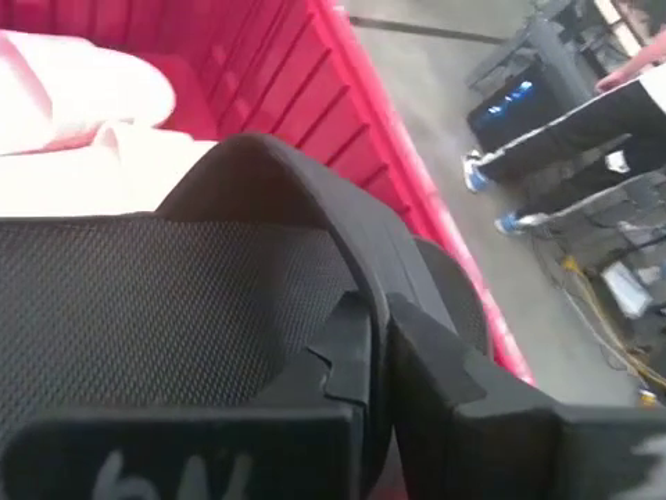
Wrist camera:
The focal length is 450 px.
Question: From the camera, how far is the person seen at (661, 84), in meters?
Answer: The depth is 1.62 metres.

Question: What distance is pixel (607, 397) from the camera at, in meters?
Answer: Roughly 2.36 metres from the viewpoint.

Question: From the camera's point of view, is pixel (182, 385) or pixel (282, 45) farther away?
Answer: Pixel (282, 45) is farther.

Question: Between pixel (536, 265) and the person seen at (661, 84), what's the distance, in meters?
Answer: 1.12 metres or so.

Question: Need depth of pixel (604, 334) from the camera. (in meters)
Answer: Estimated at 2.57 metres.

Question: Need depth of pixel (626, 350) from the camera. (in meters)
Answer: Somewhere near 2.60 metres.

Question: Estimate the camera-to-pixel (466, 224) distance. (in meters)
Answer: I'd say 2.31 metres.

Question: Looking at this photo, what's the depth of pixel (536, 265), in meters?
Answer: Close to 2.51 metres.

